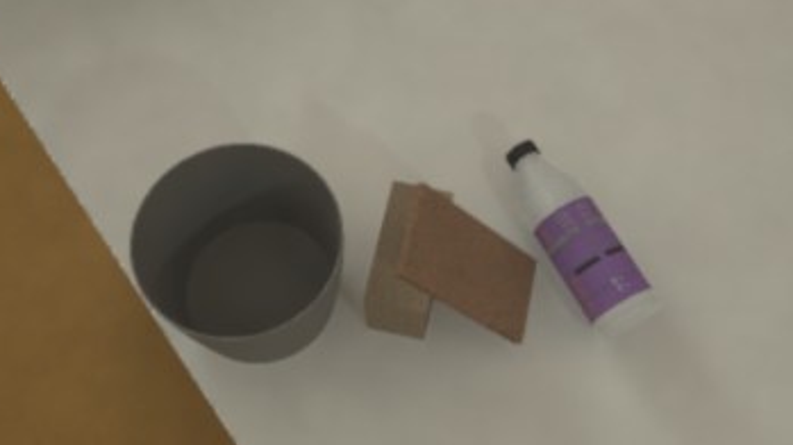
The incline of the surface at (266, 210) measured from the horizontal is 81°.
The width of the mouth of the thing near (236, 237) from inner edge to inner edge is 16.0 centimeters.
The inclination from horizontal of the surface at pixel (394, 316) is 89°.
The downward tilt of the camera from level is 66°.
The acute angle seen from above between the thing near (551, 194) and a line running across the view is 62°.
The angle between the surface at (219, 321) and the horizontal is 0°.
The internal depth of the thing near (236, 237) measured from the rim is 12.1 centimeters.
